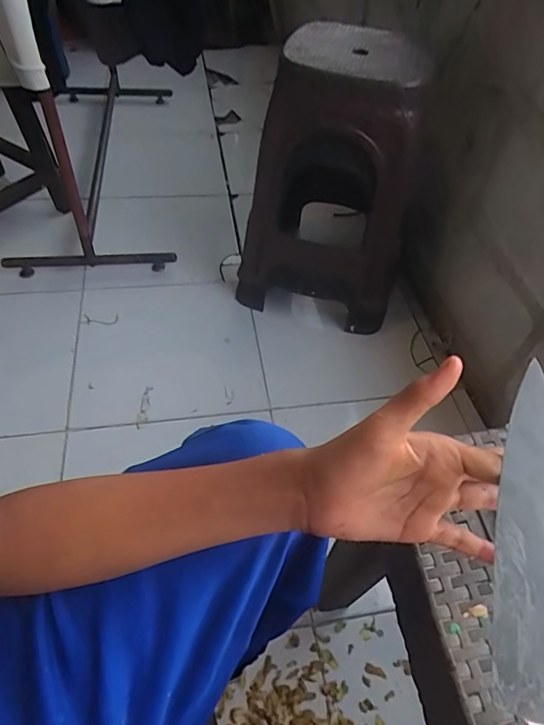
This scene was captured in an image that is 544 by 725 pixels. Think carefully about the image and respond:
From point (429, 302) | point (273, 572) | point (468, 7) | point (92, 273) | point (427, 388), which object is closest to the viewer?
point (427, 388)

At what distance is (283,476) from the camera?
30.1 centimetres

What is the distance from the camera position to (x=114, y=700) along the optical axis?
0.320 meters

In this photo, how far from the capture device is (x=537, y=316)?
84.7cm

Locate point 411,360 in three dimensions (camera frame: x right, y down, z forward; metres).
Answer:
(0.318, -0.005, 1.089)

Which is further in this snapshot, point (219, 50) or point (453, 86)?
point (219, 50)

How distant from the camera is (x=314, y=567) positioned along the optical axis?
396 mm

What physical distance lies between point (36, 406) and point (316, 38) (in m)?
1.019

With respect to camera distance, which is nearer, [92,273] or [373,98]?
[373,98]

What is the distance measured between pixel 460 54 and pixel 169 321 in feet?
2.695

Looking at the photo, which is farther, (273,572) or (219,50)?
(219,50)

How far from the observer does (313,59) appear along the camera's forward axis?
0.766 meters

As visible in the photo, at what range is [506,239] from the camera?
2.959 ft

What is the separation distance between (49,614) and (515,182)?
0.919 meters

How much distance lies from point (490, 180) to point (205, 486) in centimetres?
86.5

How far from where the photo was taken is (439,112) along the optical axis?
0.955 meters

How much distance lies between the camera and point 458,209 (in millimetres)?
988

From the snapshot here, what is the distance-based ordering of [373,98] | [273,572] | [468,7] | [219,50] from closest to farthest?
[273,572] < [373,98] < [468,7] < [219,50]

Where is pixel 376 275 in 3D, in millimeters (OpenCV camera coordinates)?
(237, -198, 1091)

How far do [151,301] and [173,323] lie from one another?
0.353ft

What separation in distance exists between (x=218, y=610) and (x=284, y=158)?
0.788 meters

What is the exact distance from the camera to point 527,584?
255 millimetres

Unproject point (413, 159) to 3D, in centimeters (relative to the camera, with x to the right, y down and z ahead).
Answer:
(26.2, -37.7, 88.8)
